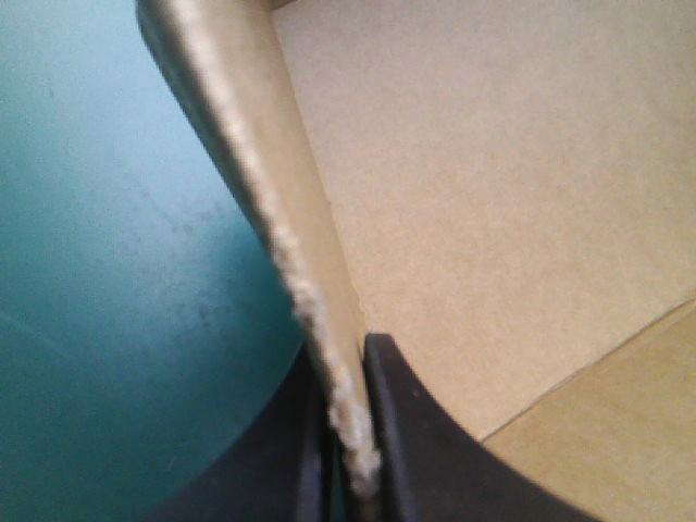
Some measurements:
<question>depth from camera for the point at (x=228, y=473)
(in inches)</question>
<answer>2.7 inches</answer>
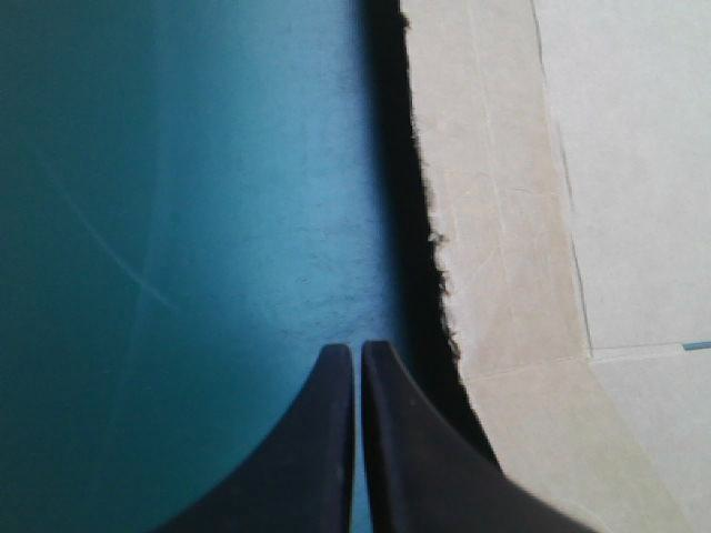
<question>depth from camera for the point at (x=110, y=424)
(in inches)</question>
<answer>9.0 inches</answer>
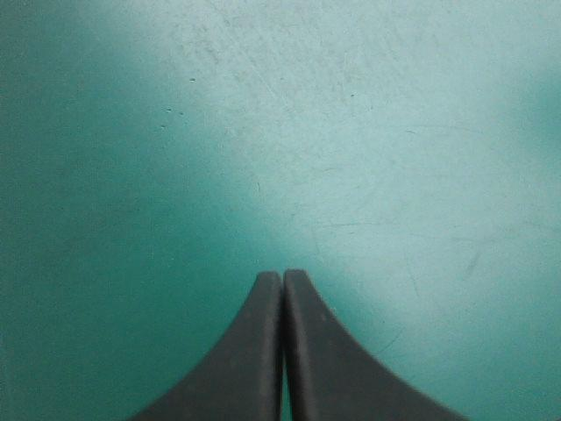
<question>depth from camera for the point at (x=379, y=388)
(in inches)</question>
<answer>2.6 inches</answer>
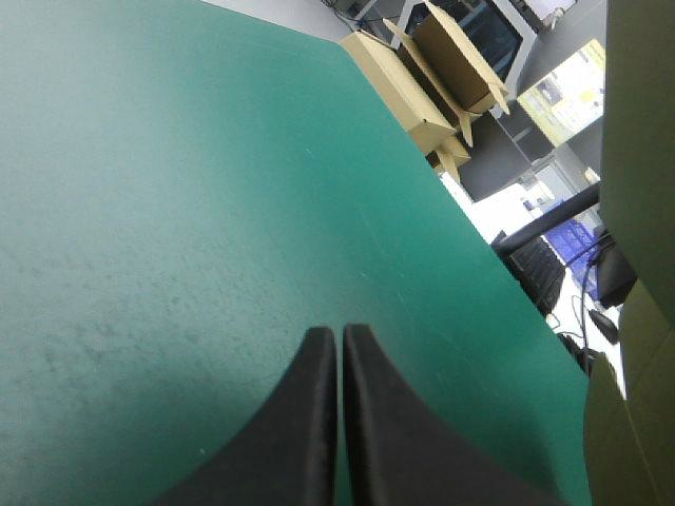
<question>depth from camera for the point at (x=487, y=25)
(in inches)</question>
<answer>54.2 inches</answer>
